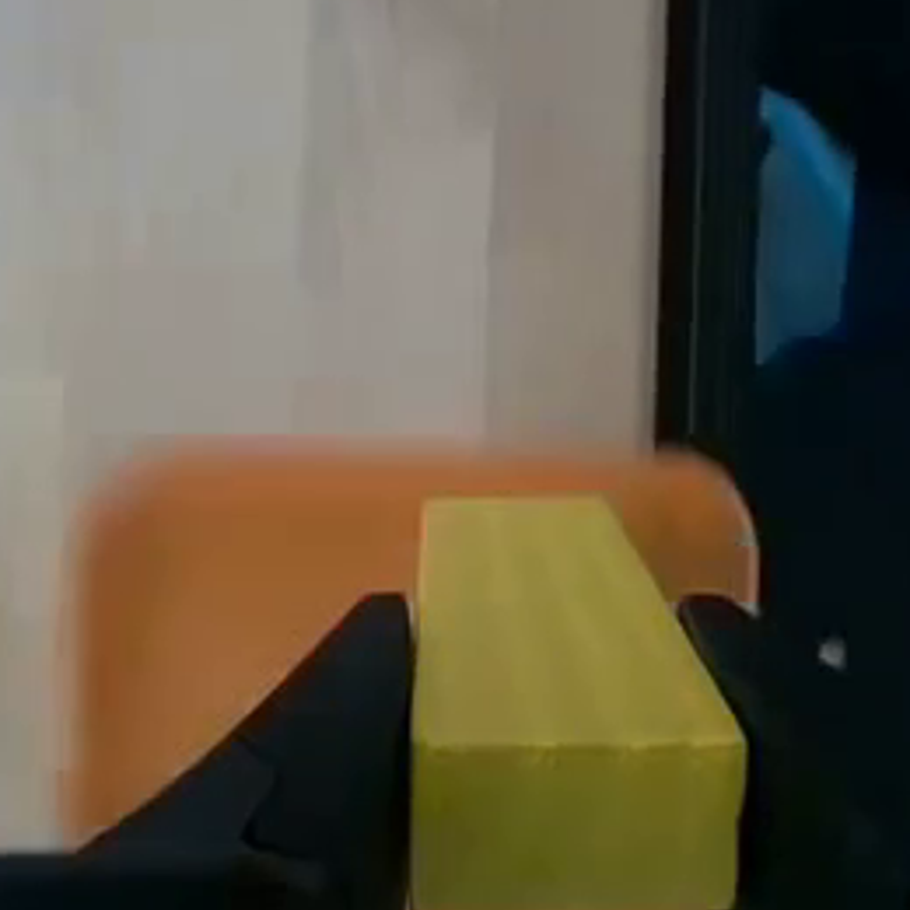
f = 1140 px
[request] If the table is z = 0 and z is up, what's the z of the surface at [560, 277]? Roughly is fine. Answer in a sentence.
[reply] It's 0 millimeters up.
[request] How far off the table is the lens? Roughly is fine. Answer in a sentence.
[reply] It's 238 millimeters up.
